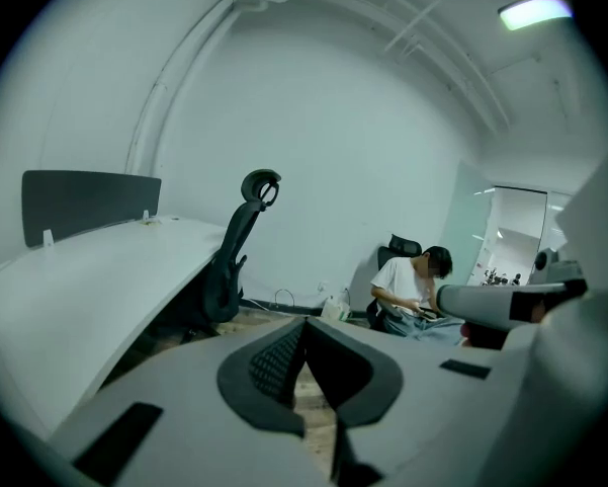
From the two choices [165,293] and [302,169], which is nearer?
[165,293]

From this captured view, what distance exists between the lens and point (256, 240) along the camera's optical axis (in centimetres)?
117.2

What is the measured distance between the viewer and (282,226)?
1.19 m

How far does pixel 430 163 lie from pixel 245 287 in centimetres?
228.4

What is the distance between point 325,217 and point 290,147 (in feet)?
1.99

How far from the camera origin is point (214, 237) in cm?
77.6

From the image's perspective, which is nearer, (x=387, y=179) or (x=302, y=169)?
(x=302, y=169)

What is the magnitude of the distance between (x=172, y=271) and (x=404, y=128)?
6.543 feet

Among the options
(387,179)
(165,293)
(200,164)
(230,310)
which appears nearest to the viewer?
(165,293)

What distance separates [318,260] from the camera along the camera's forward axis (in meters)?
1.35

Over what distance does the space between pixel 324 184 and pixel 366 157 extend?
18.38 inches

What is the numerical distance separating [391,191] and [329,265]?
0.91m

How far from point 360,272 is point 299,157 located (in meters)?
1.20

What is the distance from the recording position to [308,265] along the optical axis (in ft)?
4.40

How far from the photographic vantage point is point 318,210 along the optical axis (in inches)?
47.74

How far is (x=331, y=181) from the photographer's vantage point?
116.4cm

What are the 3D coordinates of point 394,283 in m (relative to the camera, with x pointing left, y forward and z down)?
(-0.668, 1.020, 0.301)

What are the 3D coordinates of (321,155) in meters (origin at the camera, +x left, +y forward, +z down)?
(-0.133, 1.083, -0.683)

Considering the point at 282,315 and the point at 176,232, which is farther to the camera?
the point at 282,315

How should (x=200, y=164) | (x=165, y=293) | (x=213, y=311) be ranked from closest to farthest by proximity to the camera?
(x=165, y=293), (x=213, y=311), (x=200, y=164)

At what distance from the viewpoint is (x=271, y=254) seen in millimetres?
1237

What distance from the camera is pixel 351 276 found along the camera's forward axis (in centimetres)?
147.1

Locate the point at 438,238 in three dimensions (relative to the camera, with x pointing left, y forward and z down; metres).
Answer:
(-1.693, 1.560, -0.063)
